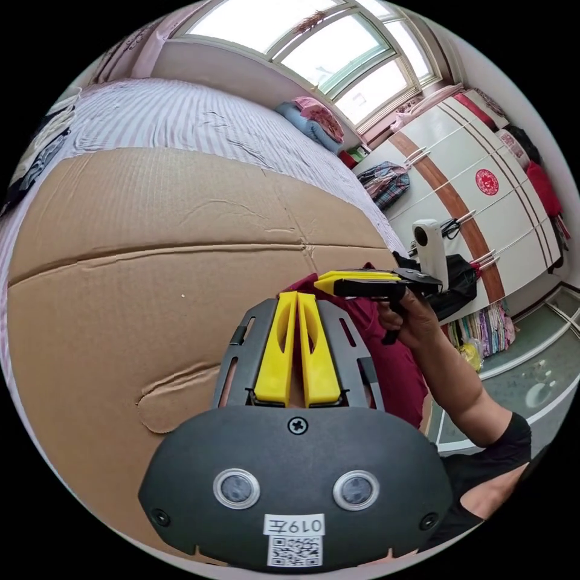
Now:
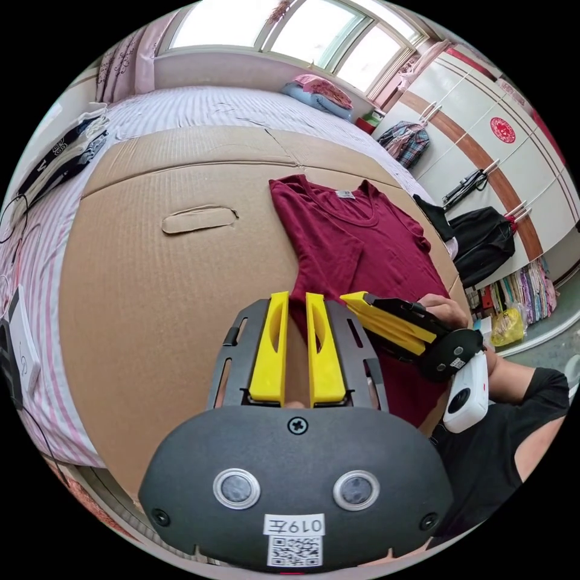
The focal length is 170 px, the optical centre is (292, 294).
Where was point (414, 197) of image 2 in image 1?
[394, 254]
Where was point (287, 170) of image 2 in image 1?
[292, 259]
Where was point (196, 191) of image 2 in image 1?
[170, 327]
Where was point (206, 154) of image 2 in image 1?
[180, 221]
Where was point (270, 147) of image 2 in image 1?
[270, 209]
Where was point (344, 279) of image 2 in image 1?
hidden
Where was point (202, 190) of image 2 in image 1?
[179, 325]
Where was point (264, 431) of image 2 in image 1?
on the gripper
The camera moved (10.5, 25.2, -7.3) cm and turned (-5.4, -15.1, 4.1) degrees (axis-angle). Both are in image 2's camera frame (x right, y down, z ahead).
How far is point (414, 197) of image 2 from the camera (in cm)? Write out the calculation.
In image 1: (394, 254)
Lens distortion: too large to triangulate
Depth ≈ 94.4 cm
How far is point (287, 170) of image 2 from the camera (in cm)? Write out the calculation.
In image 1: (292, 259)
Lens distortion: too large to triangulate
Depth ≈ 43.0 cm
